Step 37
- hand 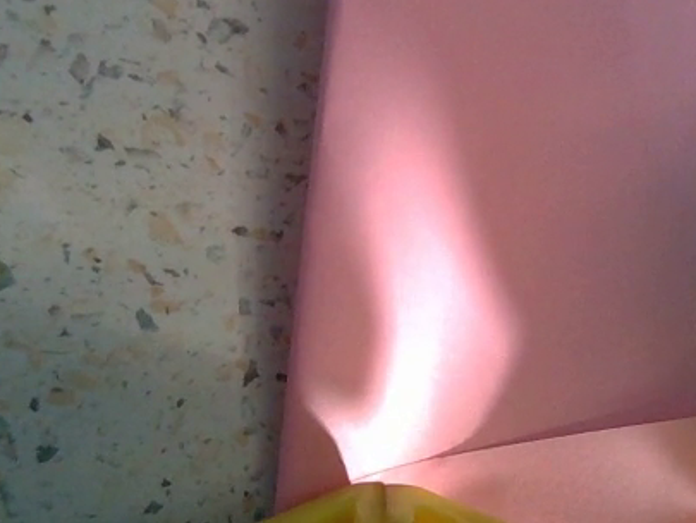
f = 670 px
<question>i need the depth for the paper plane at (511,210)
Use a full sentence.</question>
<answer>The camera sees the paper plane at (511,210) at a depth of 11 cm.</answer>
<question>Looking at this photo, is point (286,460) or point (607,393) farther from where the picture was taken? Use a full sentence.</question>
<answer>From the camera's viewpoint, the farther of point (286,460) and point (607,393) is point (607,393).</answer>
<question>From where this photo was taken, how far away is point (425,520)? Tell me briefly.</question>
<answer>The camera sees point (425,520) at a depth of 8 cm.</answer>
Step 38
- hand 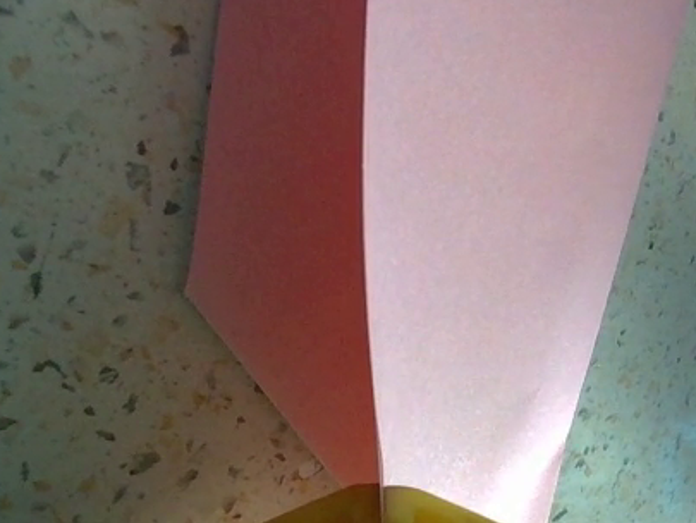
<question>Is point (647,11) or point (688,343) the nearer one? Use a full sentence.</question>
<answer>Checking point (647,11) against point (688,343), the one with less depth is point (647,11).</answer>
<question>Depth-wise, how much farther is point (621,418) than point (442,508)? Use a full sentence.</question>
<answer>Along the optical axis, point (621,418) is offset behind point (442,508) by 9 cm.</answer>
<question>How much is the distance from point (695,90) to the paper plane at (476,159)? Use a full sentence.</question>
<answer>The distance separating point (695,90) and the paper plane at (476,159) is roughly 7 cm.</answer>
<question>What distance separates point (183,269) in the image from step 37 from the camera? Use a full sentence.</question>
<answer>The camera sees point (183,269) in the image from step 37 at a depth of 9 cm.</answer>
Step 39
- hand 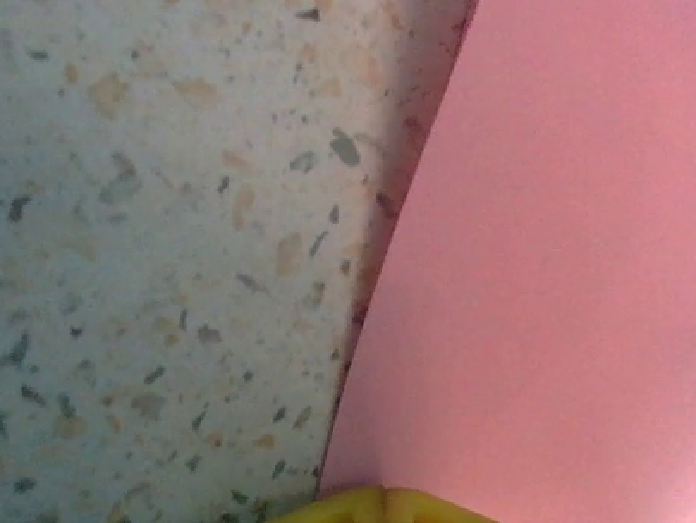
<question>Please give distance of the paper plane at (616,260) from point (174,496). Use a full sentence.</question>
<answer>The estimated distance from point (174,496) to the paper plane at (616,260) is 8 cm.</answer>
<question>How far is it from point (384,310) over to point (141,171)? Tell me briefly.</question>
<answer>Point (384,310) and point (141,171) sit about 4 cm from each other.</answer>
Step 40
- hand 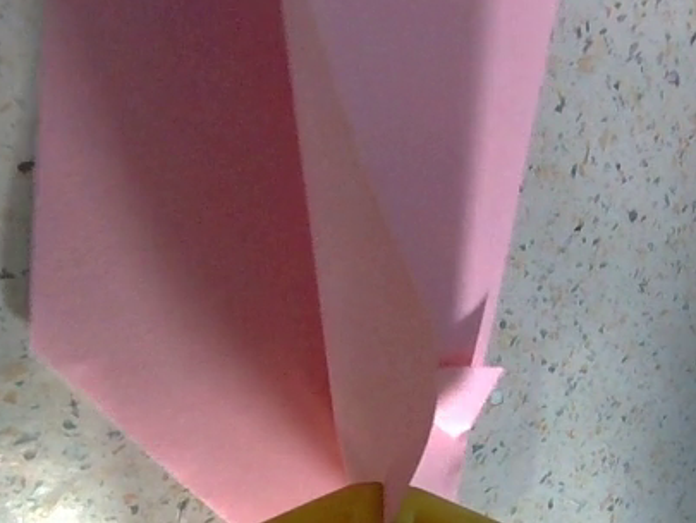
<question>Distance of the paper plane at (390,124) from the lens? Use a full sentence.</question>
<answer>From the viewpoint of this photo, the paper plane at (390,124) is 13 cm away.</answer>
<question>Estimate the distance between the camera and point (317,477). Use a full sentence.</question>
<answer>Relative to the camera, point (317,477) sits at a depth of 14 cm.</answer>
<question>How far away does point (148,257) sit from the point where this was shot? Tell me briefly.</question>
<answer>Along the camera's viewing axis, point (148,257) is 11 cm out.</answer>
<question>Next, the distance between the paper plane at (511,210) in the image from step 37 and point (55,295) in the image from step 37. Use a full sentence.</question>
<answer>The real-world distance between the paper plane at (511,210) in the image from step 37 and point (55,295) in the image from step 37 is approximately 7 cm.</answer>
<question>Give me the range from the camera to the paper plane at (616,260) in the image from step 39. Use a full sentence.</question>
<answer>The camera is separated from the paper plane at (616,260) in the image from step 39 by 11 cm.</answer>
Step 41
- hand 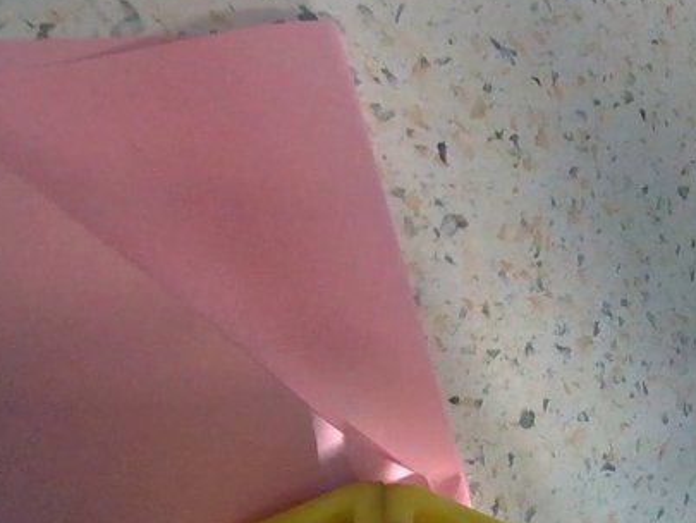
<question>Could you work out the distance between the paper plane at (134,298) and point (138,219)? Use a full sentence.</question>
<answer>Between the paper plane at (134,298) and point (138,219), the distance is 1 cm.</answer>
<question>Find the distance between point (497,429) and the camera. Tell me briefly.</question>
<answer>Point (497,429) has a depth from the camera of 11 cm.</answer>
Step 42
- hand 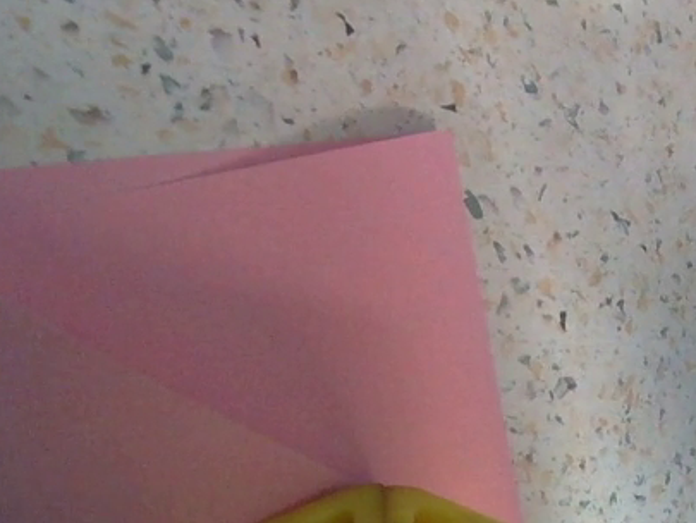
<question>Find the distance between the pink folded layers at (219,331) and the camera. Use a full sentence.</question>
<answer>From where the picture was taken, the pink folded layers at (219,331) are about 9 cm away.</answer>
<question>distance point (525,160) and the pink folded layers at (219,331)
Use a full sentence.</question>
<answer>The distance of point (525,160) from the pink folded layers at (219,331) is about 6 cm.</answer>
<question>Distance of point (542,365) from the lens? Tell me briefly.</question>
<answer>Point (542,365) has a depth from the camera of 12 cm.</answer>
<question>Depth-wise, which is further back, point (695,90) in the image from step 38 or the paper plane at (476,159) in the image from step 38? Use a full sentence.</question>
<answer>Of point (695,90) in the image from step 38 and the paper plane at (476,159) in the image from step 38, the one sitting further away is point (695,90) in the image from step 38.</answer>
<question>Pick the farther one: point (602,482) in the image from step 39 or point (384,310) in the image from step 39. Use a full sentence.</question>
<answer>Measured from the camera, the farther of point (602,482) in the image from step 39 and point (384,310) in the image from step 39 is point (602,482) in the image from step 39.</answer>
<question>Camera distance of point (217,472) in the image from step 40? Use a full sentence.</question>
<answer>The picture puts point (217,472) in the image from step 40 at a depth of 13 cm.</answer>
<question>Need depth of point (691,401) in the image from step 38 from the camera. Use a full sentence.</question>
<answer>Measured from the camera, point (691,401) in the image from step 38 is 19 cm away.</answer>
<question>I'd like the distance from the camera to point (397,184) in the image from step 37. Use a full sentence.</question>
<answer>The depth of point (397,184) in the image from step 37 is 10 cm.</answer>
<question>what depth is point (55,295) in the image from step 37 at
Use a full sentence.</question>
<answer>Measured from the camera, point (55,295) in the image from step 37 is 8 cm away.</answer>
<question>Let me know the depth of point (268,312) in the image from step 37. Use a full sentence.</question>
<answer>In camera coordinates, point (268,312) in the image from step 37 has a depth of 9 cm.</answer>
